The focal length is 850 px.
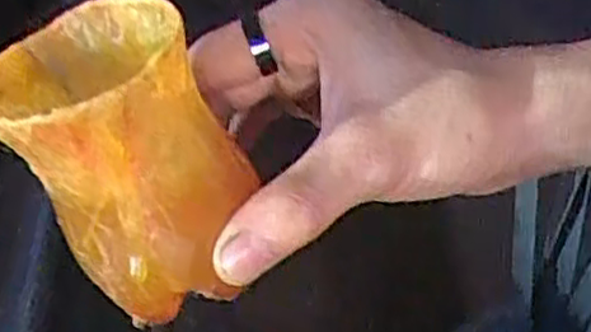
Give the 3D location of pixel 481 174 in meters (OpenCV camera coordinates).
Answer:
(0.060, 0.003, 0.269)

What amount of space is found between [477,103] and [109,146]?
0.366ft

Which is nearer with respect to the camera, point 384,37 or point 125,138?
point 125,138

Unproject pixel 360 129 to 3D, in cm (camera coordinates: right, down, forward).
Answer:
(1.9, -1.1, 25.4)

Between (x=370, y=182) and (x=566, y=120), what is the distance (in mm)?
71

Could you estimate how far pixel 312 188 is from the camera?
9.68 inches

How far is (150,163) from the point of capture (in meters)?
0.235

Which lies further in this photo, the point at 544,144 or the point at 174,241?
the point at 544,144

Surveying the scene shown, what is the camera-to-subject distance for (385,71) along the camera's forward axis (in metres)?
0.266

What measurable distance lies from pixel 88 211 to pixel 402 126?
94 millimetres

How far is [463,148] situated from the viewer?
0.854 ft

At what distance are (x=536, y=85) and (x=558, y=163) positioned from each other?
33 mm

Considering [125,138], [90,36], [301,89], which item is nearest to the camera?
[125,138]

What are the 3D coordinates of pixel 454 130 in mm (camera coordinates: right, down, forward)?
(49, -11, 258)

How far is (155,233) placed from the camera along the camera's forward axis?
24.1 centimetres

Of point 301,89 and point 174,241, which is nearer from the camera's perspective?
point 174,241

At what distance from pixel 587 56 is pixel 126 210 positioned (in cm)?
15.7

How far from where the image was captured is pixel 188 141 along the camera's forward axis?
244 millimetres

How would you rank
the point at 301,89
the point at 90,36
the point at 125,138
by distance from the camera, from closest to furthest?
the point at 125,138 < the point at 90,36 < the point at 301,89

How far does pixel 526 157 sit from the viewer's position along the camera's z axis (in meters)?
0.275

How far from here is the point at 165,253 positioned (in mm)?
244

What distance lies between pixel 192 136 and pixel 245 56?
45 millimetres

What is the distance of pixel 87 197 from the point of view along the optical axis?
0.238 meters
